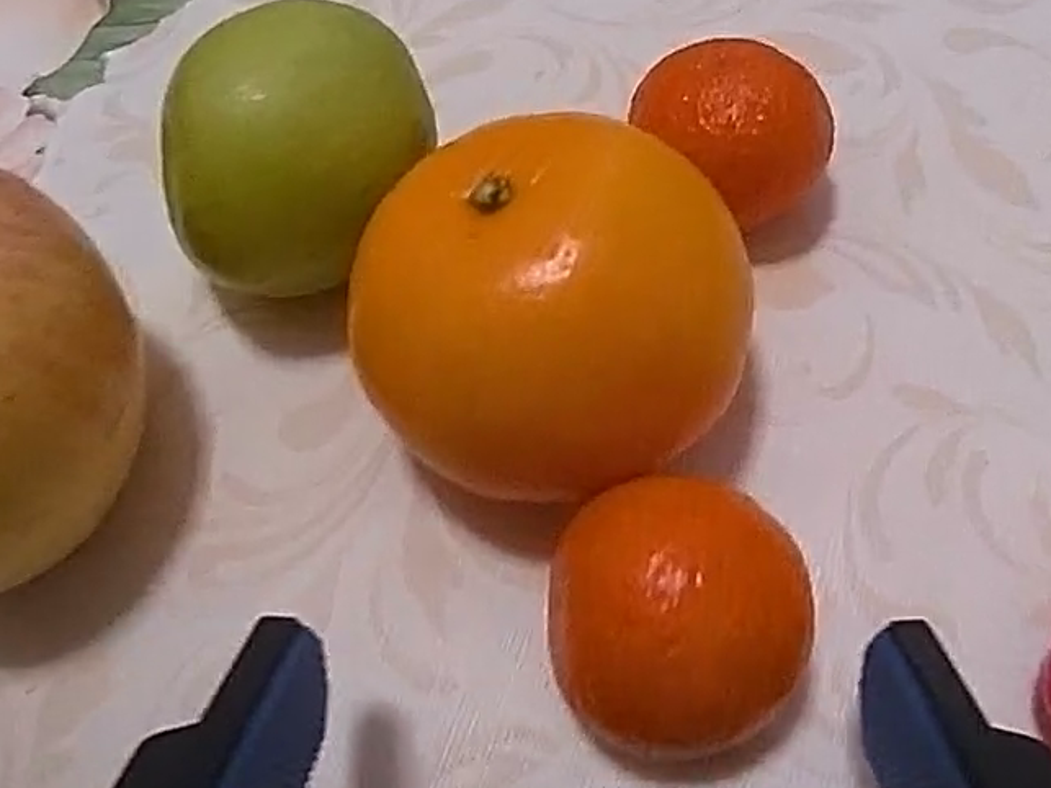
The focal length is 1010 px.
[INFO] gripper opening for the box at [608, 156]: Not visible
[INFO] true width of the small tangerine at [680, 620]: 3.4cm
[INFO] green apple in frame: Yes
